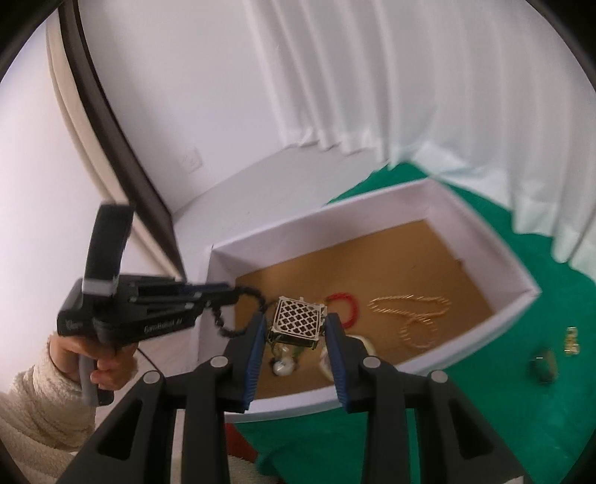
Distance, point (458, 262) to the square gold pendant at pixel (296, 320)? Give it in cm. Tell me briefly.

It's about 38.4 cm.

Distance, point (394, 198) to point (338, 268)? Give it in cm. Tell me briefly.

It's about 17.9 cm.

Distance, point (355, 445) to point (406, 118)? Give it in cm. Tell me briefly.

It's about 73.8 cm.

Distance, point (286, 453) to point (354, 390)? Give it in cm. Tell me briefly.

It's about 28.2 cm.

Give me the depth of the square gold pendant at pixel (296, 320). Give it in cm. Tell me briefly.

Close to 12.2 cm.

How much farther from the viewer is point (355, 445) than point (354, 390)? Give it in cm. Tell me briefly.

It's 15.0 cm farther away.

Please identify which of point (458, 262) and point (406, 118) is nearest the camera. Tell me briefly.

Point (458, 262) is closer to the camera.

Please tell me the depth of point (286, 453) as seen from the camera. Give it in cm. Tell me briefly.

23.1 cm or so.

